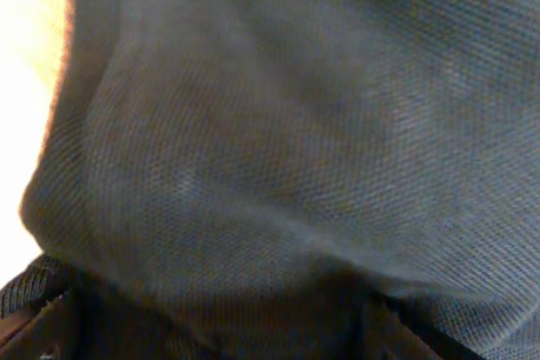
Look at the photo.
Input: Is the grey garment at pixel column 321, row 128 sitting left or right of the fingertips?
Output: right
